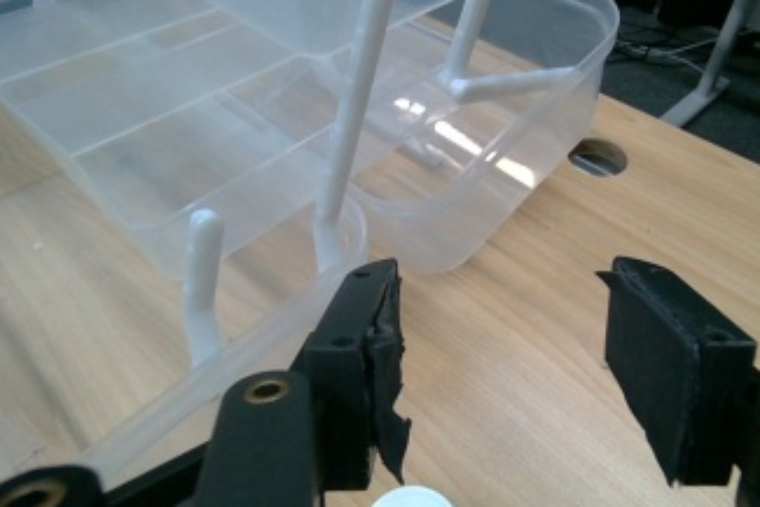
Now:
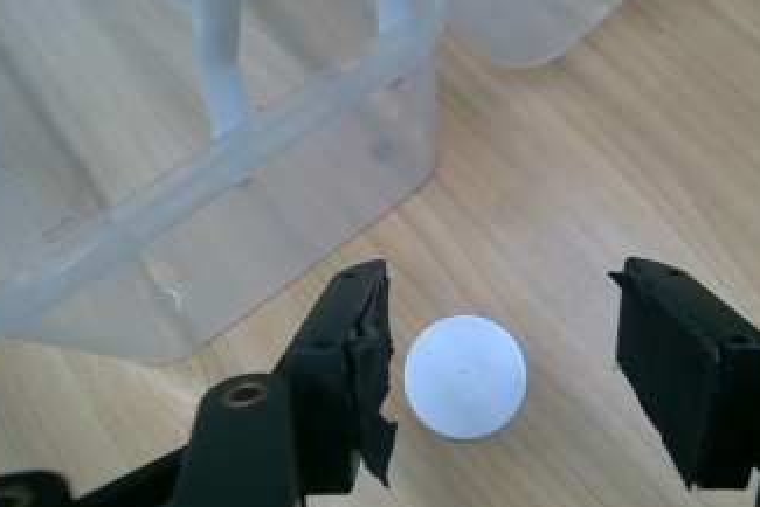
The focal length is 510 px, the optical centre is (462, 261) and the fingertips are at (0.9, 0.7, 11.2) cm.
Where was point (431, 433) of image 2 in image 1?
out of view
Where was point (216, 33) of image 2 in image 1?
[199, 292]
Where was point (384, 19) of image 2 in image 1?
[323, 262]
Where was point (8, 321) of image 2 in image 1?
out of view
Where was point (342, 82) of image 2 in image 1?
[301, 306]
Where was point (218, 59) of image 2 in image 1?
[200, 309]
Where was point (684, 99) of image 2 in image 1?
[573, 278]
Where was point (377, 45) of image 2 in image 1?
[320, 281]
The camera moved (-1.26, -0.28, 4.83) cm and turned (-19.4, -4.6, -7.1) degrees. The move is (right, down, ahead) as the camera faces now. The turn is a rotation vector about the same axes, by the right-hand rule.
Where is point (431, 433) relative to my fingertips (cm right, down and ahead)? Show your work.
Match in image 1: out of view, so can't triangulate
Estimated depth ~ 20.7 cm
Right of the camera = (x - centre x) * depth / focal length = (431 - 462) * 20.7 / 510 = -1.3 cm
Down from the camera = (y - centre y) * depth / focal length = (433 - 261) * 20.7 / 510 = 7.0 cm
Offset = (right, down, depth) - fingertips = (-1.3, 7.0, 20.7) - (0.9, 0.7, 11.2) = (-2.2, 6.3, 9.5) cm
Between the fingers? no
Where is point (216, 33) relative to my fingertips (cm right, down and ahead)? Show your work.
Match in image 1: (199, 292)
Lens distortion: small
With the camera's turn undone = (199, 292) rotated by (19.4, 4.6, 7.1) degrees = (247, 87)
Shift in y = 87 - 33 = 54 px
Pixels from centre = 87 - 261 = -174 px
Depth = (focal length * move down - pixels from centre * move ahead) / shift = (510 * (-0.28) - (-174) * 4.83) / 54 = (-142.8 - (-840.42)) / 54 = 697.62 / 54 = 12.9 cm
Right of the camera = (x - centre x) * depth / focal length = (216 - 462) * 12.9 / 510 = -6.2 cm
Down from the camera = (y - centre y) * depth / focal length = (33 - 261) * 12.9 / 510 = -5.8 cm
Offset = (right, down, depth) - fingertips = (-6.2, -5.8, 12.9) - (0.9, 0.7, 11.2) = (-7.1, -6.5, 1.7) cm
Between the fingers? no
